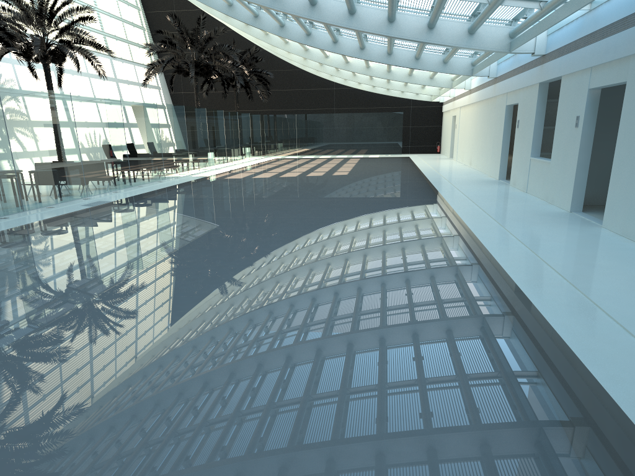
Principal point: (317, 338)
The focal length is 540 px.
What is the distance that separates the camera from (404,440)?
3096 millimetres

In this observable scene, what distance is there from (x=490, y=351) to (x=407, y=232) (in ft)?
17.5

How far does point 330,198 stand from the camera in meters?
14.2

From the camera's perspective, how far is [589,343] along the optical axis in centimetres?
441

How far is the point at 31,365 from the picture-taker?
4.18 meters

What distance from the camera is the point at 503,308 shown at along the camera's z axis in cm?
532

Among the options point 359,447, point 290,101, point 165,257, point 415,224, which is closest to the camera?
point 359,447

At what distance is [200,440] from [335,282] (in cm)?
353

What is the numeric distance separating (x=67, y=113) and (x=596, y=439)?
14.9 meters

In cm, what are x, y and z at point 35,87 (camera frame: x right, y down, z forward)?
(-1202, -1074, 2307)

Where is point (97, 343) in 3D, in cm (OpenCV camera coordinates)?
(-188, 4, 462)

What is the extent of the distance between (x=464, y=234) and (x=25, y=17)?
59.3 ft

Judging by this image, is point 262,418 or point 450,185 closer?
point 262,418

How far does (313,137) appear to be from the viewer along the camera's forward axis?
3630 cm

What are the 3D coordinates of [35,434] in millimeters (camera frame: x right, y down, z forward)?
(-1683, 571, 3229)

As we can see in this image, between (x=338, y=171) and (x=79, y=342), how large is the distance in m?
20.3

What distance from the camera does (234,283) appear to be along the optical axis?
636 cm

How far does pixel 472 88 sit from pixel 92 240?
20.2 meters

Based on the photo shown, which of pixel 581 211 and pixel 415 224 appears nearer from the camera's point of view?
pixel 415 224

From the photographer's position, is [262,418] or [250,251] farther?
[250,251]

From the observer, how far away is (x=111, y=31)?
1211 inches

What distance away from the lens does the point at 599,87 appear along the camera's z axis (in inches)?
380

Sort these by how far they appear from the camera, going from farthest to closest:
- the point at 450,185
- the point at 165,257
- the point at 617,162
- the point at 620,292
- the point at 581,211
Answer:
the point at 450,185 → the point at 581,211 → the point at 617,162 → the point at 165,257 → the point at 620,292
